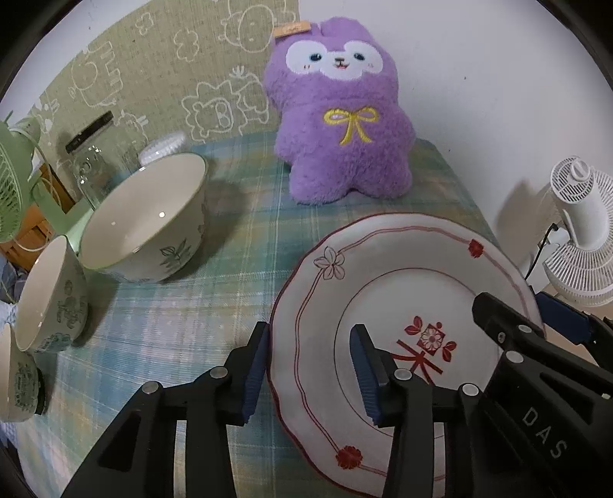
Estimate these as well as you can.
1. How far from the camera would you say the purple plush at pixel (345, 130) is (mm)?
The camera is 162 mm from the purple plush at pixel (345, 130).
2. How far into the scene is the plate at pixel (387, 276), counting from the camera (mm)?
It's about 151 mm away.
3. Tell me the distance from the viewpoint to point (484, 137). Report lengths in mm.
I'd say 268 mm.
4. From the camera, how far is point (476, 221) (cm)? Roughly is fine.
It's roughly 19 cm from the lens.
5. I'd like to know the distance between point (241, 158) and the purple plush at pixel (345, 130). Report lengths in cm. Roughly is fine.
Approximately 16 cm.
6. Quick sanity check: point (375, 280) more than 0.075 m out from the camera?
yes
